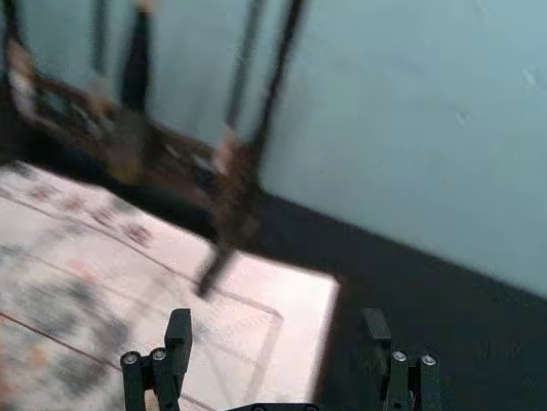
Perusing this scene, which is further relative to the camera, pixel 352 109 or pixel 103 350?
pixel 352 109

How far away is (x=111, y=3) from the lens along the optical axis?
0.42 meters

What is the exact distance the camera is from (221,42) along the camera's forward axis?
412mm

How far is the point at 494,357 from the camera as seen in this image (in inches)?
14.38

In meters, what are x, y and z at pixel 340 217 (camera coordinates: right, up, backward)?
(0.076, -0.013, -0.467)

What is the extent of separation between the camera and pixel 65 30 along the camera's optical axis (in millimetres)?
455

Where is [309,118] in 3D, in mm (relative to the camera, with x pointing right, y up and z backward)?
(37, 91, -424)

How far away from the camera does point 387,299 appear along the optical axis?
0.39 meters

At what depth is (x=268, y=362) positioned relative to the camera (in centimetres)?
30.6

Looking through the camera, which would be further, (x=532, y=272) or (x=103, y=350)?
(x=532, y=272)

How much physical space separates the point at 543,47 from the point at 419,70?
0.10 metres

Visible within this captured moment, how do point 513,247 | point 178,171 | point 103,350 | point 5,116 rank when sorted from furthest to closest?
point 513,247 → point 5,116 → point 178,171 → point 103,350

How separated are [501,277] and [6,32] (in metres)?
0.54

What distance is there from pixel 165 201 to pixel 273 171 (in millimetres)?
126

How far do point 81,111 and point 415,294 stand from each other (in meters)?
0.36

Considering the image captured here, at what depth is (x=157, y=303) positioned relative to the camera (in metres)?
0.32

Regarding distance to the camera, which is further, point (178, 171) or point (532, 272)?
point (532, 272)

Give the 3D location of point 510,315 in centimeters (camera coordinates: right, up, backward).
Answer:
(23.3, -10.9, -40.8)

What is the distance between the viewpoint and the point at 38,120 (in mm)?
374

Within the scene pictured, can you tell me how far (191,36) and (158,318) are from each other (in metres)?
0.29

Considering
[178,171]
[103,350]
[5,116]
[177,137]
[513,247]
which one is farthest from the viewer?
[513,247]

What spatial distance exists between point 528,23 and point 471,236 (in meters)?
0.21

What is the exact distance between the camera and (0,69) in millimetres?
346
